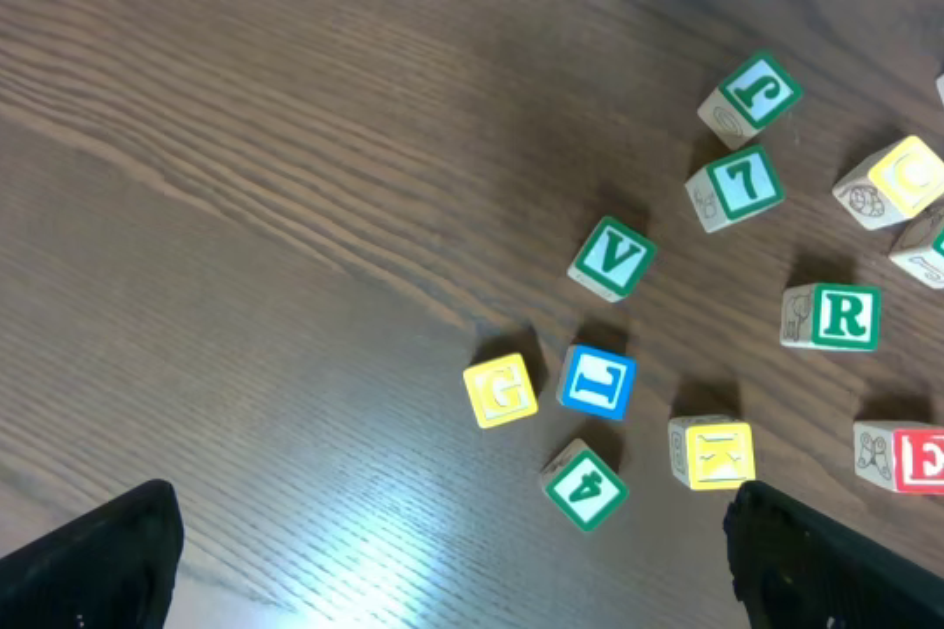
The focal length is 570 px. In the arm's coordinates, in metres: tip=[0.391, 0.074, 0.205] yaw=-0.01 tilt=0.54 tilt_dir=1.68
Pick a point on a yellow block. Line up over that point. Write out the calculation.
Yellow block: pixel (500, 390)
Spot straight below the gripper: (471, 413)
Offset right in the image ≈ 0.015 m
Offset up in the image ≈ 0.011 m
Image right, in the arm's axes = (cos(yaw), sin(yaw)) = (cos(-0.01), sin(-0.01)) = (1.000, -0.010)
Image up, in the arm's axes = (-sin(yaw), cos(yaw)) = (0.010, 1.000)
Move = offset right × image right + offset up × image up = 0.015 × (1.000, -0.010) + 0.011 × (0.010, 1.000) = (0.015, 0.011) m
Target = tip + move = (0.391, 0.074) + (0.015, 0.011) = (0.406, 0.085) m
Distance to move = √(0.015² + 0.011²) = 0.019 m
Lined up before moving (within 0.02 m)? 0.019 < 0.02, so yes
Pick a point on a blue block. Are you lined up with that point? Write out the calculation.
Blue block: pixel (596, 381)
Spot straight below the gripper: (471, 413)
Offset right in the image ≈ 0.061 m
Offset up in the image ≈ 0.016 m
Image right, in the arm's axes = (cos(yaw), sin(yaw)) = (cos(-0.01), sin(-0.01)) = (1.000, -0.010)
Image up, in the arm's axes = (-sin(yaw), cos(yaw)) = (0.010, 1.000)
Move = offset right × image right + offset up × image up = 0.061 × (1.000, -0.010) + 0.016 × (0.010, 1.000) = (0.061, 0.015) m
Target = tip + move = (0.391, 0.074) + (0.061, 0.015) = (0.452, 0.089) m
Distance to move = √(0.061² + 0.015²) = 0.063 m
Lined up (within 0.02 m)? 0.063 ≥ 0.02, so no
